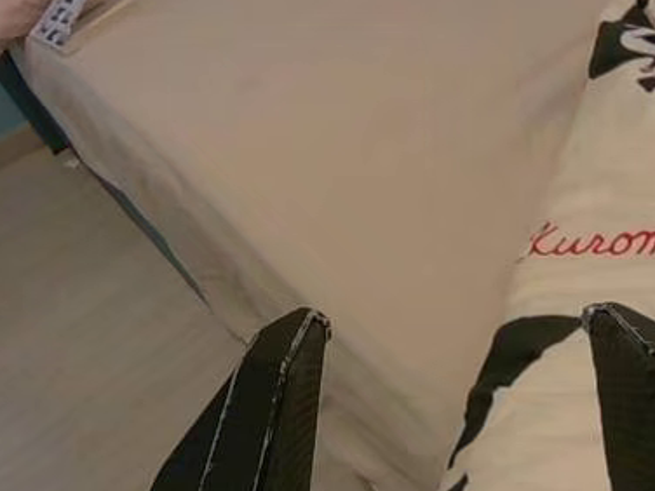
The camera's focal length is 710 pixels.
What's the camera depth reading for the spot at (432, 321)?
23.9 inches

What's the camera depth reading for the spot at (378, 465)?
27.6 inches

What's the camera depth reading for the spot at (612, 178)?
22.3 inches

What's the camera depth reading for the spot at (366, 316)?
25.0 inches

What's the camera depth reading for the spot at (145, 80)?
39.7 inches

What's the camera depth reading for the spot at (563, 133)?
28.8 inches

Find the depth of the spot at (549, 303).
19.1 inches

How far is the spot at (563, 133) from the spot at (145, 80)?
22.5 inches

